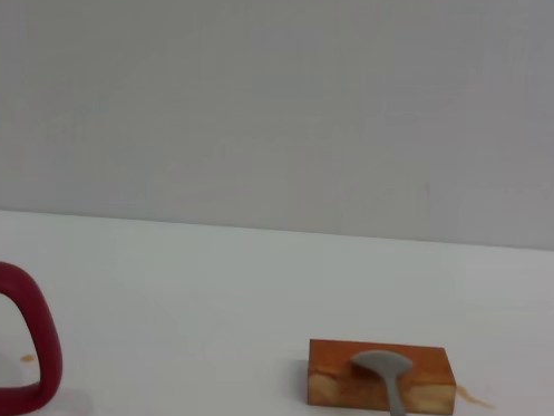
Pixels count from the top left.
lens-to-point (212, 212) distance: 47.5 cm
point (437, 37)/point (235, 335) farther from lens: Point (437, 37)
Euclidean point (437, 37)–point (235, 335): 21.6 cm
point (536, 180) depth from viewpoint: 44.0 cm
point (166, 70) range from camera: 43.7 cm
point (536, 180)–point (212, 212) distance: 21.6 cm
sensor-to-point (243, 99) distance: 43.9 cm
